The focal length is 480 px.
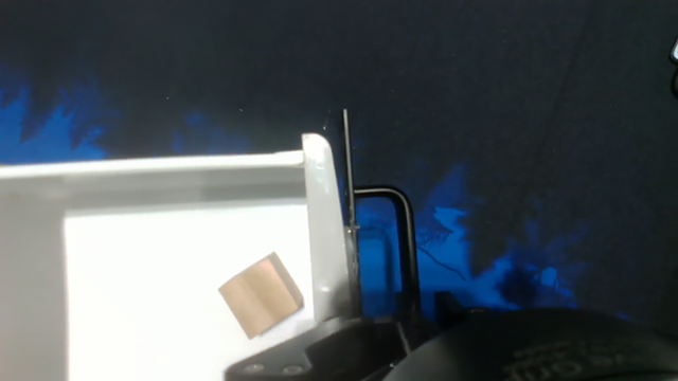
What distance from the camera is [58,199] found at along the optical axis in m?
0.26

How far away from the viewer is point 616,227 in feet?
1.22

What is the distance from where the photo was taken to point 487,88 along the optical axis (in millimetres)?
375

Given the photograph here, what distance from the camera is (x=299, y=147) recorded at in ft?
1.22

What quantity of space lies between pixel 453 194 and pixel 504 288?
8.2cm

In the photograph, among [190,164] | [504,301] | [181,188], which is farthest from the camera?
[504,301]

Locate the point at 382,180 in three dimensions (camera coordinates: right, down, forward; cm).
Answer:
(2.9, -0.9, 37.2)

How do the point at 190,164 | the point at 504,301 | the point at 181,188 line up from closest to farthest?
the point at 190,164
the point at 181,188
the point at 504,301

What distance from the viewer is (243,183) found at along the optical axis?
9.91 inches

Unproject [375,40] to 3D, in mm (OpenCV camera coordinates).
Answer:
(23, -119, 375)

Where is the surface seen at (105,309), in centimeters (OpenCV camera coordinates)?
(-13.3, 6.5, 26.6)

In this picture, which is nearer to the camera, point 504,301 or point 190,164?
point 190,164

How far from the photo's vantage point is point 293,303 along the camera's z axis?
0.24 m

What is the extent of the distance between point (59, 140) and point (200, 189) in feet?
0.62

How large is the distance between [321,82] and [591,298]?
0.877ft

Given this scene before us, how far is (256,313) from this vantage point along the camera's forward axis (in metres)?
0.24

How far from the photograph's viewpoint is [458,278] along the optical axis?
370 mm

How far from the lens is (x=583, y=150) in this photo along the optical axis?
37.3cm

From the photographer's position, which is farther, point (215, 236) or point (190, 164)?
point (215, 236)

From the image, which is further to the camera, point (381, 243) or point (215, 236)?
point (381, 243)

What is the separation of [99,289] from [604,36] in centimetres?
39.7

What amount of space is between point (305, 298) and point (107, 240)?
115 mm

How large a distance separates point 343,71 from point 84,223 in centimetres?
21.1
